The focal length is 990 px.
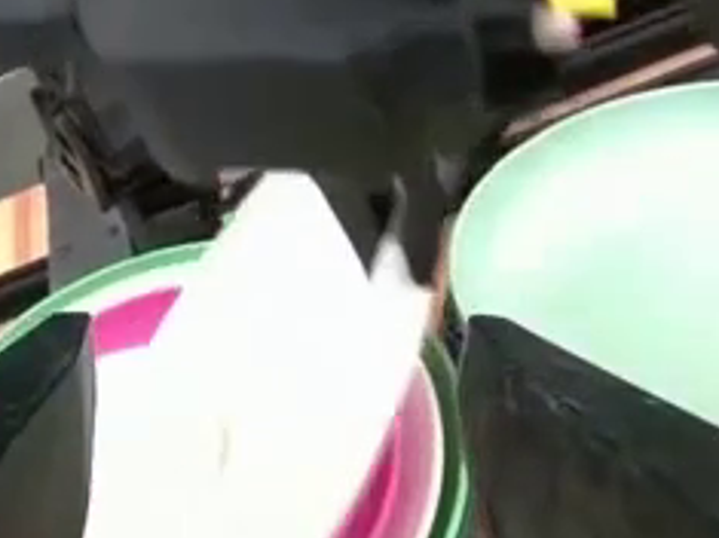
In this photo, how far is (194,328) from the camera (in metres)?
0.288

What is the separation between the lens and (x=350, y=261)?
0.261 m

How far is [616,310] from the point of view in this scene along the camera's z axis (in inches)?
16.56

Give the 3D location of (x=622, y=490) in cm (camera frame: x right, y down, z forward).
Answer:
(1.8, 1.6, 7.7)

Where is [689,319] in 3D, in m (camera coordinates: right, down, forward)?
(0.123, 0.018, 0.413)

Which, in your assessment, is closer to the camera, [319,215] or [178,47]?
[178,47]

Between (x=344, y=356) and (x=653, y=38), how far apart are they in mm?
373

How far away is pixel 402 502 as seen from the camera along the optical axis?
0.362 meters

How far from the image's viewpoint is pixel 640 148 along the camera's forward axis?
18.03 inches

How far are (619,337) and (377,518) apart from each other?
12.3cm

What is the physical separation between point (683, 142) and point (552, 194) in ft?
0.199

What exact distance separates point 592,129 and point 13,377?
0.400 m

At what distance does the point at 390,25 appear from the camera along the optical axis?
130 mm

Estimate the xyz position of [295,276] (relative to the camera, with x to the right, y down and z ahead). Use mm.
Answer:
(-18, 2, 269)

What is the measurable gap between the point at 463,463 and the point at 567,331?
0.073 metres

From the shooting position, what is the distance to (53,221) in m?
0.570

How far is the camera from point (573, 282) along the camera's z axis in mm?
430

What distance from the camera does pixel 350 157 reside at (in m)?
0.147

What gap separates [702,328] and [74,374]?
354mm
